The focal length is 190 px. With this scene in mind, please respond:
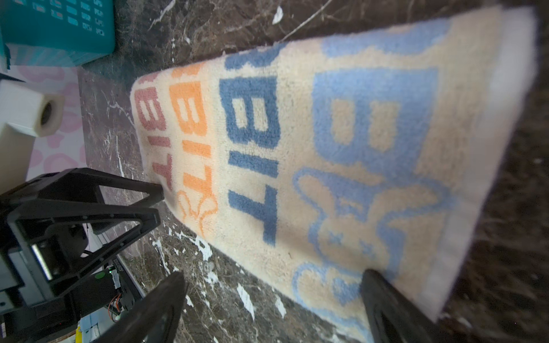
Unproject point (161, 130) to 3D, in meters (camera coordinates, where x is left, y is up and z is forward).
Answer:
(0.109, 0.038, 0.187)

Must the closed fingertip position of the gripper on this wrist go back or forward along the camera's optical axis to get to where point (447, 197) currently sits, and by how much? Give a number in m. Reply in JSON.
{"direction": "back", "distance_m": 0.024}

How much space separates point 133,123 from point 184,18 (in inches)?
6.68

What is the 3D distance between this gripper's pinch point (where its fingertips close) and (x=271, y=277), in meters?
0.043

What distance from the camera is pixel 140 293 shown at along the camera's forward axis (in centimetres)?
34.4

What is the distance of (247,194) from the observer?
13.0 centimetres

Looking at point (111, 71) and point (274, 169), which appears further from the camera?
point (111, 71)

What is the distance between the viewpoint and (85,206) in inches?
5.51

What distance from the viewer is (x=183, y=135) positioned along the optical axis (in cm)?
16.4

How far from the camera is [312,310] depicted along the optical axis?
0.391ft

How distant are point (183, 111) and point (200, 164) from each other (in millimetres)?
43

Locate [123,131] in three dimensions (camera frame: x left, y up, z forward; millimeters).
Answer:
(236, 61, 302)

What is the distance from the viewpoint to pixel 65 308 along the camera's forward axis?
318 millimetres

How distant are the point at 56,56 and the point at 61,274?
317 mm

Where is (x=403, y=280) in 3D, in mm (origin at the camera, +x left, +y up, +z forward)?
(-57, -44, 84)

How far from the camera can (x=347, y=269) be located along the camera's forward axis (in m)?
0.098

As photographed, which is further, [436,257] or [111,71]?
[111,71]

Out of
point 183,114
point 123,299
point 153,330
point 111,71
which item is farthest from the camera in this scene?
point 123,299

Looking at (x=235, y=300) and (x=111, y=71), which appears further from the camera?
(x=111, y=71)

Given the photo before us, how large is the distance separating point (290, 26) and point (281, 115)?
2.07 inches

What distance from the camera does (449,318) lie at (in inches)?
3.22

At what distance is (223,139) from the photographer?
5.23 inches

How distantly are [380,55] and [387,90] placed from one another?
0.013 m

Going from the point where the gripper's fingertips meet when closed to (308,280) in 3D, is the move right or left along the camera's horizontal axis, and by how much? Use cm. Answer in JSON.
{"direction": "right", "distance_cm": 2.2}

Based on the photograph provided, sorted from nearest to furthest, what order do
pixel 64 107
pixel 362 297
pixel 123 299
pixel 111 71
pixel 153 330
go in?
pixel 153 330, pixel 362 297, pixel 111 71, pixel 123 299, pixel 64 107

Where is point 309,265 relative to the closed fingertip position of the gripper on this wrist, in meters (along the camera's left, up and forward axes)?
(-0.022, -0.001, 0.017)

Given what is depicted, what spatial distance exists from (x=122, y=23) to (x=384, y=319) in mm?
394
